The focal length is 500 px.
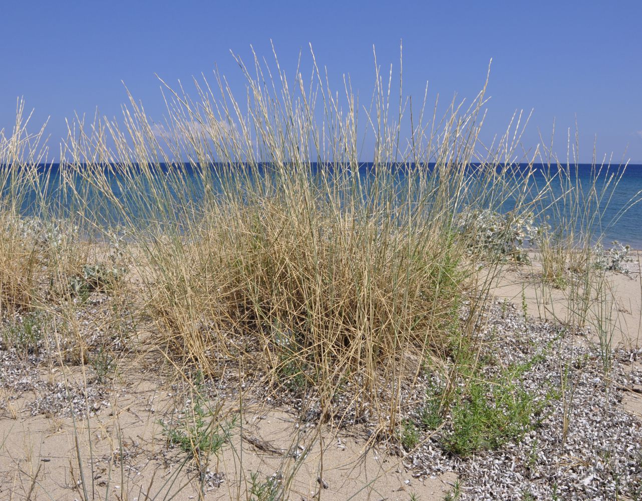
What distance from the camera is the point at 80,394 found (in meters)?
2.50

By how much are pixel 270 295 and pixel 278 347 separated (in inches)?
13.8

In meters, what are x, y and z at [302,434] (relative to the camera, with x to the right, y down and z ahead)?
(-0.08, 0.82, 2.21)

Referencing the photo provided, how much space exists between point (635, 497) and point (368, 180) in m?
1.66

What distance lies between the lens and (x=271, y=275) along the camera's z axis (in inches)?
112

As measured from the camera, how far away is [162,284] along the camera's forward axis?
275 cm

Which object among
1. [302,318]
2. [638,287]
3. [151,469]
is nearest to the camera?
[151,469]

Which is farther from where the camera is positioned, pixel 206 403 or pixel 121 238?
pixel 121 238

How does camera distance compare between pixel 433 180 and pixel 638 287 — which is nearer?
pixel 433 180

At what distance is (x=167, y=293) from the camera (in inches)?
106

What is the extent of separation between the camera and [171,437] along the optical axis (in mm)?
2090

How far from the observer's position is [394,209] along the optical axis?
255cm

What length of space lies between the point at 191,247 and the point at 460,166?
165 cm

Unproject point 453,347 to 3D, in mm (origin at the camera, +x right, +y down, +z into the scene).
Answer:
(740, 541, 2766)

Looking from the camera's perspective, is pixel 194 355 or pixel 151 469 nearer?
pixel 151 469

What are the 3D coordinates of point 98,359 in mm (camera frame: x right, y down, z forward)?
(-1244, 607, 2775)

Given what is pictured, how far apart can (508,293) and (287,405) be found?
2.68 meters

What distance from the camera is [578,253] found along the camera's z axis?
478 centimetres

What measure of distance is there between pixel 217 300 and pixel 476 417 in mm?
1571

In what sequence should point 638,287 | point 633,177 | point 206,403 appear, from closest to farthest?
point 206,403 → point 638,287 → point 633,177

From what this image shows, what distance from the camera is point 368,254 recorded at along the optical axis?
239 cm

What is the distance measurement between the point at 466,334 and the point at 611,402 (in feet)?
2.50

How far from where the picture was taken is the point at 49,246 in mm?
3629
